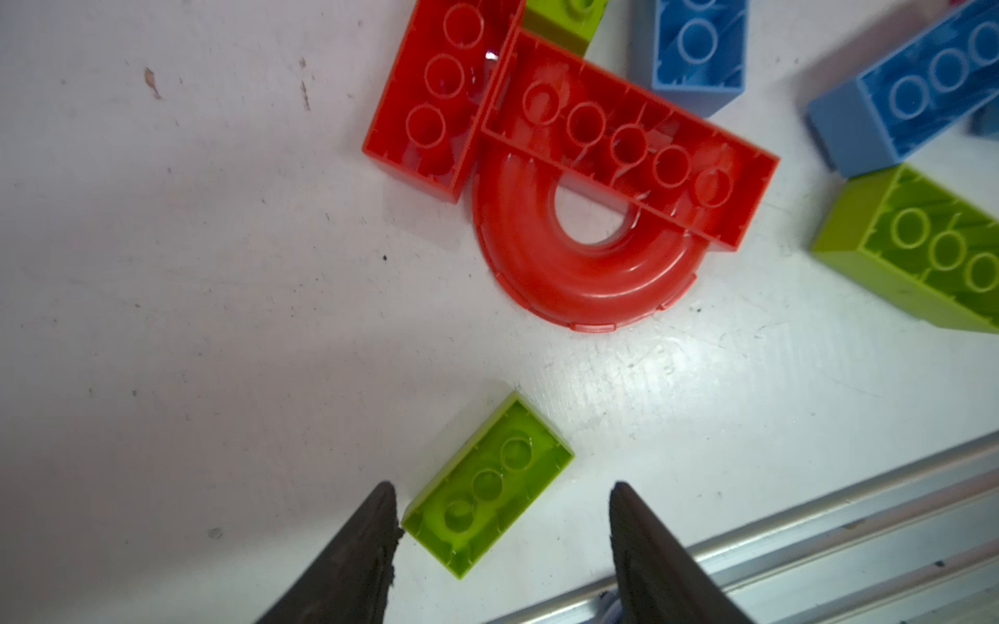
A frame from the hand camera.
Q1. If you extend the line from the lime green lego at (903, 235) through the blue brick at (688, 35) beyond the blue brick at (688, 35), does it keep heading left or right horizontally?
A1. left

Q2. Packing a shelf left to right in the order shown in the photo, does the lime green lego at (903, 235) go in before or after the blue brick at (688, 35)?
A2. after

